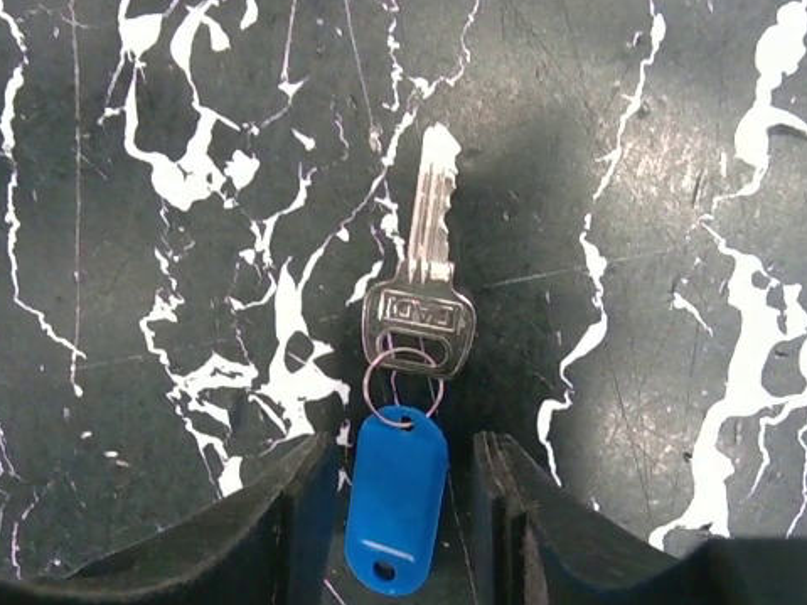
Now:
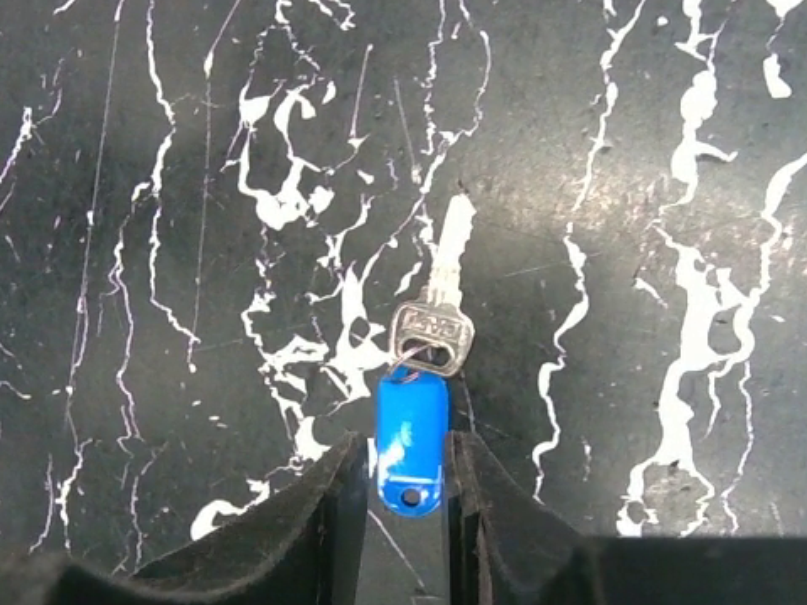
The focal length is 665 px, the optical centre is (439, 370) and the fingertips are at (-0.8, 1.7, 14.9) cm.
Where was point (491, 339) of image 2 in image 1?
[475, 367]
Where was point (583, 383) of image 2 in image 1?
[595, 426]
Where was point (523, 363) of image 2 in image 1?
[516, 398]
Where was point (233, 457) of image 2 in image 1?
[139, 502]
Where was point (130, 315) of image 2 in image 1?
out of view
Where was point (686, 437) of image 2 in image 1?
[723, 496]
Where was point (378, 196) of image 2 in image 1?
[321, 168]
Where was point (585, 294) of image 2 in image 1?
[604, 312]
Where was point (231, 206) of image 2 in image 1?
[116, 174]
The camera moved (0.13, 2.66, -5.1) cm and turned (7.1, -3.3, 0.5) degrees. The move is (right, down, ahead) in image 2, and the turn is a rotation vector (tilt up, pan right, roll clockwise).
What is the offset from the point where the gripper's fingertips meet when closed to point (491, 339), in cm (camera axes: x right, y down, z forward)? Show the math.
Same point in image 1: (475, 367)
Lens distortion: small
Corrected for the turn = (475, 367) rotated by (-7.1, 3.3, -0.5) degrees = (514, 450)
Parallax in y = 450 - 339 = 111 px
Pixels from centre = 450 - 370 = 80 px
Depth = (focal length × move down - pixels from centre × move ahead) / parallax = (665 × 2.66 - 80 × (-5.1)) / 111 = (1768.9 - (-408)) / 111 = 2176.9 / 111 = 19.6 cm
Right of the camera = (x - centre x) × depth / focal length = (491 - 439) × 19.6 / 665 = 1.5 cm
Down from the camera = (y - centre y) × depth / focal length = (339 - 370) × 19.6 / 665 = -0.9 cm
Offset = (right, down, depth) - fingertips = (1.5, -0.9, 19.6) - (-0.8, 1.7, 14.9) = (2.3, -2.6, 4.7) cm
Would the fingertips close on that exact spot? no
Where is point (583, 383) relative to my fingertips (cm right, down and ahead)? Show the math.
Same point in image 1: (595, 426)
Lens distortion: small
Corrected for the turn = (595, 426) rotated by (-7.1, 3.3, -0.5) degrees = (640, 510)
Parallax in y = 510 - 383 = 127 px
Pixels from centre = 510 - 370 = 140 px
Depth = (focal length × move down - pixels from centre × move ahead) / parallax = (665 × 2.66 - 140 × (-5.1)) / 127 = (1768.9 - (-714)) / 127 = 2482.9 / 127 = 19.6 cm
Right of the camera = (x - centre x) × depth / focal length = (583 - 439) × 19.6 / 665 = 4.2 cm
Down from the camera = (y - centre y) × depth / focal length = (383 - 370) × 19.6 / 665 = 0.4 cm
Offset = (right, down, depth) - fingertips = (4.2, 0.4, 19.6) - (-0.8, 1.7, 14.9) = (5.0, -1.3, 4.7) cm
Would the fingertips close on that exact spot? no
